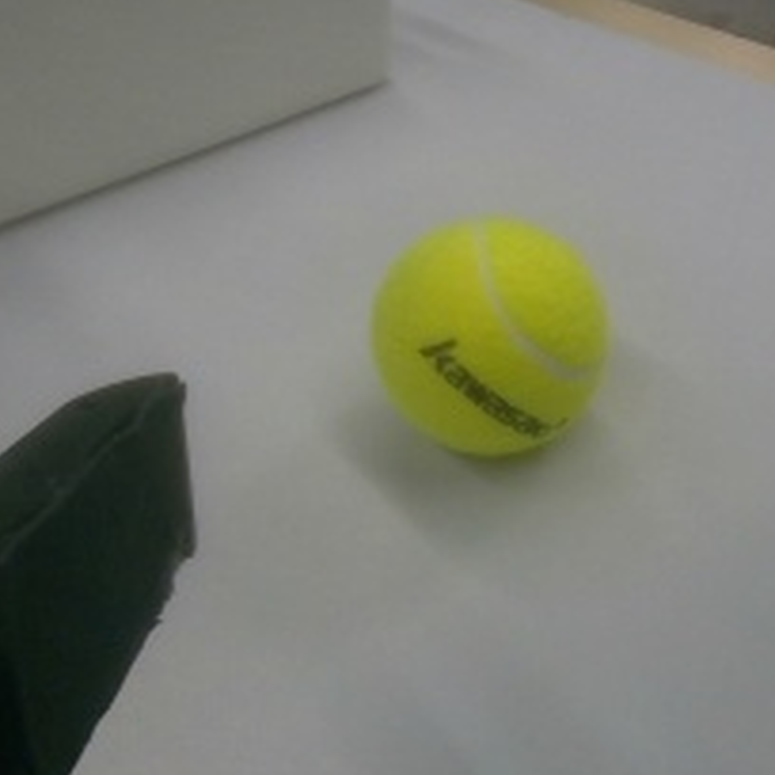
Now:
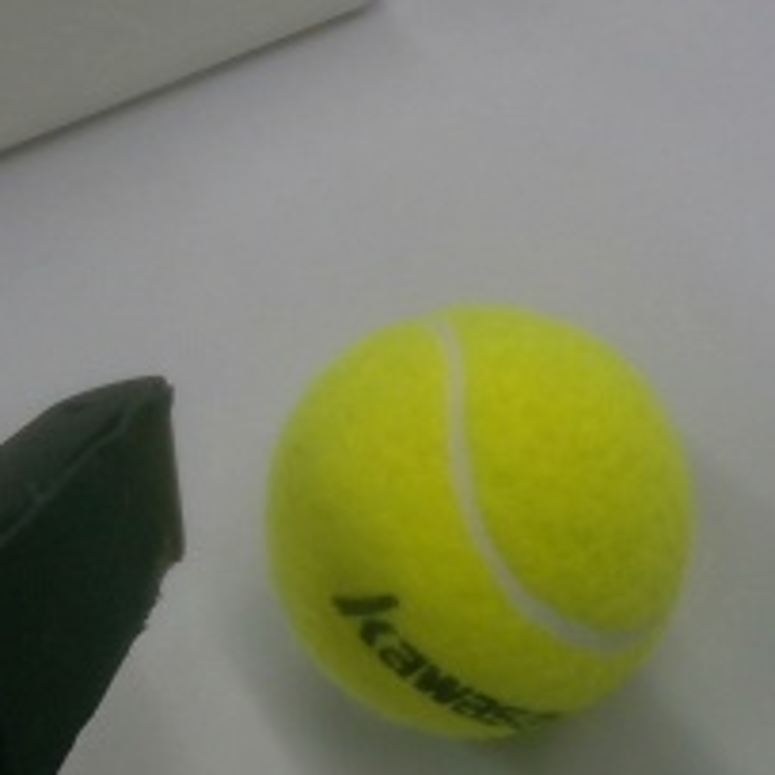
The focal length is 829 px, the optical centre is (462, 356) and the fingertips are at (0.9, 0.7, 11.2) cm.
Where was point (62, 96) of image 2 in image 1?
[170, 140]
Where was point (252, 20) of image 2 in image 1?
[301, 91]
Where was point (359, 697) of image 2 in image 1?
[427, 422]
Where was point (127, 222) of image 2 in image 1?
[222, 224]
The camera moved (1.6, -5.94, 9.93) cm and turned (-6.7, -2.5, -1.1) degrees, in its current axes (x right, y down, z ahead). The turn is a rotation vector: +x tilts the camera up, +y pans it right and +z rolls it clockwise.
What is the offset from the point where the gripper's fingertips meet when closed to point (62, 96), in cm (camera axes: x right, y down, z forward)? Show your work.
Same point in image 1: (170, 140)
Lens distortion: small
Corrected for the turn = (170, 140) rotated by (6.7, 2.5, 1.1) degrees = (205, 31)
Parallax in x = 205 - 62 = 143 px
Pixels from centre = 205 - 462 = -257 px
Depth = (focal length · move right - pixels from centre · move ahead) / parallax = (829 · 1.6 - (-257) · 9.93) / 143 = (1326.4 - (-2552.01)) / 143 = 3878.41 / 143 = 27.1 cm
Right of the camera ≈ -13.2 cm
Down from the camera ≈ -8.6 cm
From the fingertips = (right, down, depth) - fingertips = (-13.2, -8.6, 27.1) - (0.9, 0.7, 11.2) = (-14.1, -9.3, 15.9) cm
Between the fingers? no
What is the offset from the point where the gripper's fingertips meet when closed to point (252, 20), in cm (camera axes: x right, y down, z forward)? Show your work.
Same point in image 1: (301, 91)
Lens distortion: small
Corrected for the turn = (301, 91) rotated by (6.7, 2.5, 1.1) degrees = (338, -21)
Parallax in x = 338 - 252 = 86 px
Pixels from centre = 338 - 462 = -124 px
Depth = (focal length · move right - pixels from centre · move ahead) / parallax = (829 · 1.6 - (-124) · 9.93) / 86 = (1326.4 - (-1231.32)) / 86 = 2557.72 / 86 = 29.7 cm
Right of the camera = (x - centre x) · depth / focal length = (252 - 462) · 29.7 / 829 = -7.5 cm
Down from the camera = (y - centre y) · depth / focal length = (20 - 356) · 29.7 / 829 = -12.0 cm
From the fingertips = (right, down, depth) - fingertips = (-7.5, -12.0, 29.7) - (0.9, 0.7, 11.2) = (-8.4, -12.7, 18.5) cm
Between the fingers? no
